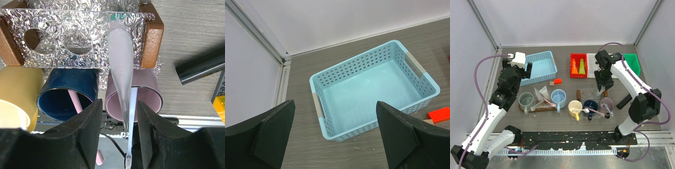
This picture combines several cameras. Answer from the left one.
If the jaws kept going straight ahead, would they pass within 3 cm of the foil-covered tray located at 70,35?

Nope

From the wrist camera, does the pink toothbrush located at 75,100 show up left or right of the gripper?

Left

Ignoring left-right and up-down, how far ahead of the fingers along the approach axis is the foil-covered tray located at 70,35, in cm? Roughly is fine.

7 cm

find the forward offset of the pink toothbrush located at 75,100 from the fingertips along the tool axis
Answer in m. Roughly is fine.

0.06 m

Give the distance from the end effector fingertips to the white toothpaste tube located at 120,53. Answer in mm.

48 mm

